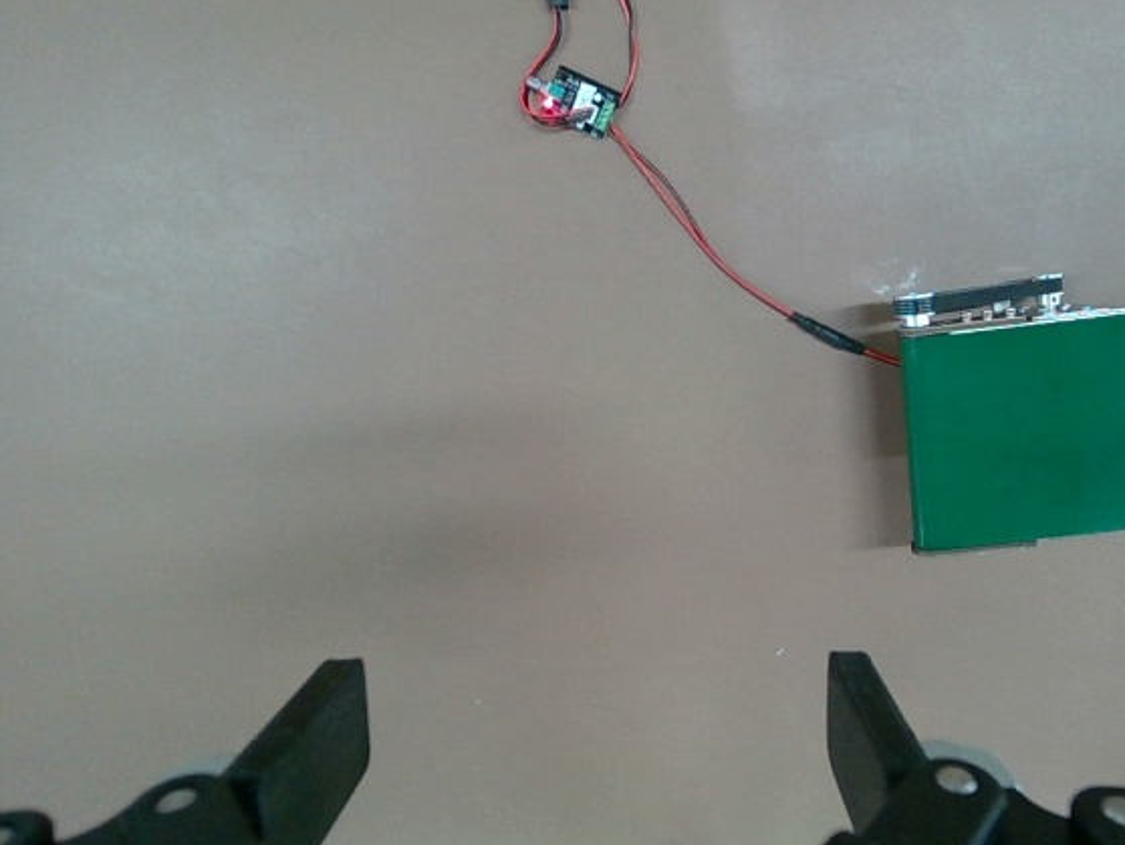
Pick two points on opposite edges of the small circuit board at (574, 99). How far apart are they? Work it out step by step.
Physical size ≈ 5.3 cm
Endpoints: (545, 86), (612, 117)
Size in the image = √((612 − 545)² + (117 − 86)²) = 74 px
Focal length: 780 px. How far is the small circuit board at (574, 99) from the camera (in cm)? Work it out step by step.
Depth = focal length × physical size ÷ size in the image = 780 × 5.3 ÷ 74 = 55.9 cm
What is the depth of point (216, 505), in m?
0.617
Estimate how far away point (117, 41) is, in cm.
56.2
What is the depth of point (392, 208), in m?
0.575
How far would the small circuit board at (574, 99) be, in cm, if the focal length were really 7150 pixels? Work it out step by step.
Depth = focal length × physical size ÷ size in the image = 7150 × 5.3 ÷ 74 = 512.1 cm
